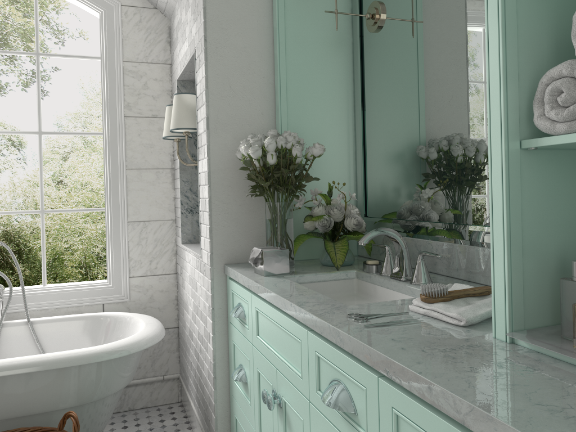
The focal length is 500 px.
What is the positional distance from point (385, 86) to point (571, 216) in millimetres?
1343

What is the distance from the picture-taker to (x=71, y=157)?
802 centimetres

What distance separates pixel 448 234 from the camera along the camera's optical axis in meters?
1.95

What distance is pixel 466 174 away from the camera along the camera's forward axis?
6.11ft

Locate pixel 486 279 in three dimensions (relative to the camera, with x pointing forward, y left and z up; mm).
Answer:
(1761, -703, -298)

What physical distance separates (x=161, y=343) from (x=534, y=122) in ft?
10.2

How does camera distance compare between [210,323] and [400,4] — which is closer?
[400,4]

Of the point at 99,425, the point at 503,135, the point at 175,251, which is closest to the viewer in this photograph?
the point at 503,135

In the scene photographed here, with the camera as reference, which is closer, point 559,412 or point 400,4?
point 559,412

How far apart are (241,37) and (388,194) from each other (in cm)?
107

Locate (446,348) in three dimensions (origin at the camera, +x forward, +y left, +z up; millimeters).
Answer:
(1089, -347, -335)

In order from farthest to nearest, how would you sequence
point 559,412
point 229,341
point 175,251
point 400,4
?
point 175,251 → point 229,341 → point 400,4 → point 559,412

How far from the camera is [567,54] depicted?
3.86 ft

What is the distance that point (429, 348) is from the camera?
3.59ft

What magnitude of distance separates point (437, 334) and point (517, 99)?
0.58 m

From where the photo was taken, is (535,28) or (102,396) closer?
(535,28)

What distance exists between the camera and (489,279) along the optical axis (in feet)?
5.74

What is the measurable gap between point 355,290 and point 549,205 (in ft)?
3.82

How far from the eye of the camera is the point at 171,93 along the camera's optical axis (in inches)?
140

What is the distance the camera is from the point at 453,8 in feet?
6.27

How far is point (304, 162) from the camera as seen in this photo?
2552 millimetres

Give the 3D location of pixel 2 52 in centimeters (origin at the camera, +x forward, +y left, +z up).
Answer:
(322, 185, 92)

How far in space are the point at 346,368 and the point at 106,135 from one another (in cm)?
271
